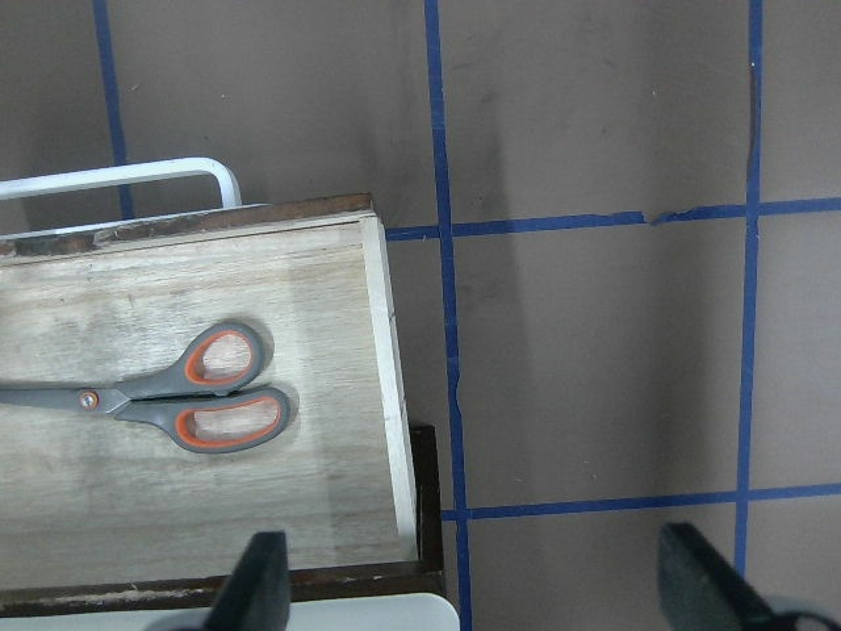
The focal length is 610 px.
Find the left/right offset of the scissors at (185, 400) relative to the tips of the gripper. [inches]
left: 6.3 in
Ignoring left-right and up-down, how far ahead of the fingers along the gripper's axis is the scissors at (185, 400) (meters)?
0.215 m
